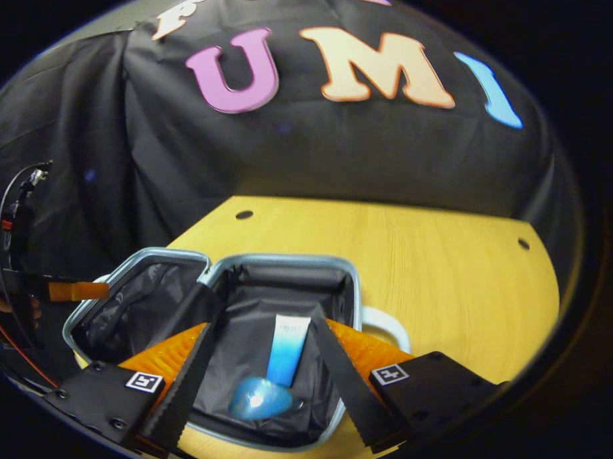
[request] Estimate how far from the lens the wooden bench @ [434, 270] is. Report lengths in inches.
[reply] The wooden bench @ [434, 270] is at a depth of 14.8 inches.
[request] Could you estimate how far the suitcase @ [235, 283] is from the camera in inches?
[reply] Measured from the camera, the suitcase @ [235, 283] is 13.5 inches away.
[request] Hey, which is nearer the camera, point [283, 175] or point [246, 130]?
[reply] In this photo, of point [283, 175] and point [246, 130], the one closer to the camera is point [246, 130].
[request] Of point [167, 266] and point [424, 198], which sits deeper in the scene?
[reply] Of point [167, 266] and point [424, 198], the camera is farther from point [424, 198].
